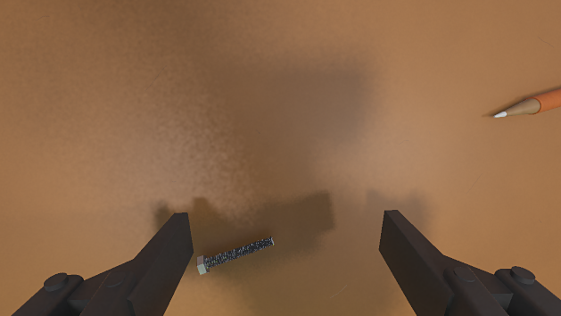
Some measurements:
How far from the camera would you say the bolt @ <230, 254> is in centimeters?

11.5

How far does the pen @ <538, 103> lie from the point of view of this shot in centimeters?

12.6

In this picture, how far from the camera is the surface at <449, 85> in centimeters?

12.8

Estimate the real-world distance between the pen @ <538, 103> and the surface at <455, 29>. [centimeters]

5.8

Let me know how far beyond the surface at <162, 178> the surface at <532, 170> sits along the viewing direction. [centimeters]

2.6

